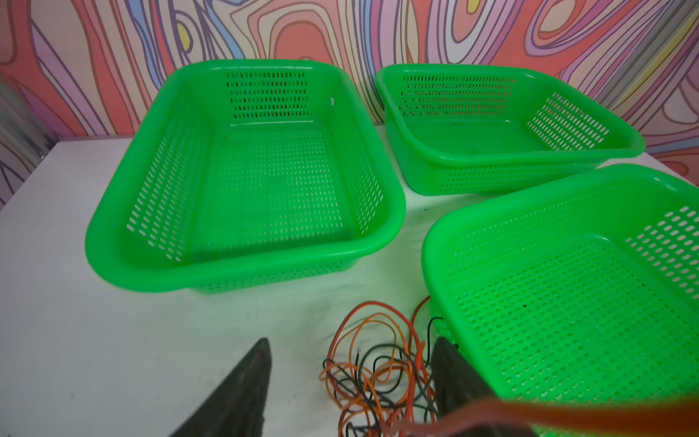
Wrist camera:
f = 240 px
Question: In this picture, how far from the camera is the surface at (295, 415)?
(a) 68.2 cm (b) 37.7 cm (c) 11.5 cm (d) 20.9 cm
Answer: (d)

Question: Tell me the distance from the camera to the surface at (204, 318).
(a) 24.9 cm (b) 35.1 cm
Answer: (a)

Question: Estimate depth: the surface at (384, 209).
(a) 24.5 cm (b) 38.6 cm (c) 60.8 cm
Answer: (a)

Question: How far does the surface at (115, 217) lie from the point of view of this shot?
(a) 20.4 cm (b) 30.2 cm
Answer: (a)

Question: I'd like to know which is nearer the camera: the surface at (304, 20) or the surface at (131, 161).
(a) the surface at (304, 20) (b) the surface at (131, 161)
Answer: (b)

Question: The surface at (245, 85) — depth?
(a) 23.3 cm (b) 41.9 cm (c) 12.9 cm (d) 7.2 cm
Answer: (b)

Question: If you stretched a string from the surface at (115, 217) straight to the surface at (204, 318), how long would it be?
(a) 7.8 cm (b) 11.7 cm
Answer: (b)

